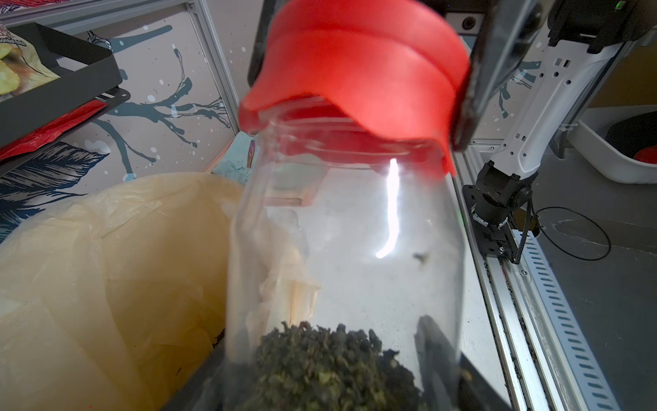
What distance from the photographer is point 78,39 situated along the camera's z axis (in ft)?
1.063

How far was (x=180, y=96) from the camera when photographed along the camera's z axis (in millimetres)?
630

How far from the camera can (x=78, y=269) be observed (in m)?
0.235

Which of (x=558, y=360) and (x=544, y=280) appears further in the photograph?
(x=544, y=280)

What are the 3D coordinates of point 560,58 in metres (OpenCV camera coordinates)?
(0.302, -0.173, 0.298)

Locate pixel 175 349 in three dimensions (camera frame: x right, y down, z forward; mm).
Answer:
(-235, 216, 358)

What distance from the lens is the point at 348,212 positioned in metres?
0.072

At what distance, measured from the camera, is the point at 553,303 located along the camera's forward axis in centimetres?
41.2

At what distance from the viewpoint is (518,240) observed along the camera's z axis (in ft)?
1.612

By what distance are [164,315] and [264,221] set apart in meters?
0.381

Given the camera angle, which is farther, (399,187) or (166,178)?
(166,178)

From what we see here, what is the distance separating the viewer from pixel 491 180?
17.13 inches

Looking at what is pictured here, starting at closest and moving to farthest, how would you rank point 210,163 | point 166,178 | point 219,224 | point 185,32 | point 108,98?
1. point 166,178
2. point 219,224
3. point 108,98
4. point 185,32
5. point 210,163

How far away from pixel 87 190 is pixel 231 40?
517 mm

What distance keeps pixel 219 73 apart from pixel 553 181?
99.9 centimetres

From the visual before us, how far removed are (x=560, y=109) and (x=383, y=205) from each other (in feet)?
1.372

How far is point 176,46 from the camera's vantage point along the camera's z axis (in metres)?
0.602
